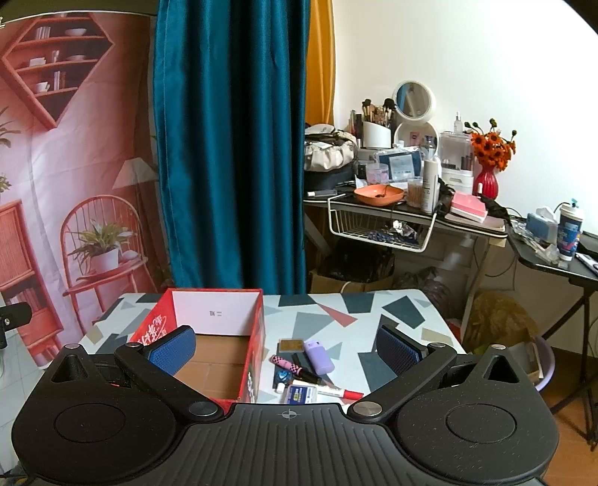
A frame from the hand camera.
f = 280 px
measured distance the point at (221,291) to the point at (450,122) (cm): 142
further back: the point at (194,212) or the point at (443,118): point at (443,118)
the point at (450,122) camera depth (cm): 117
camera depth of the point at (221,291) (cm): 63
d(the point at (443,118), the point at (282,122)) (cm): 100
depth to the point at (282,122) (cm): 78
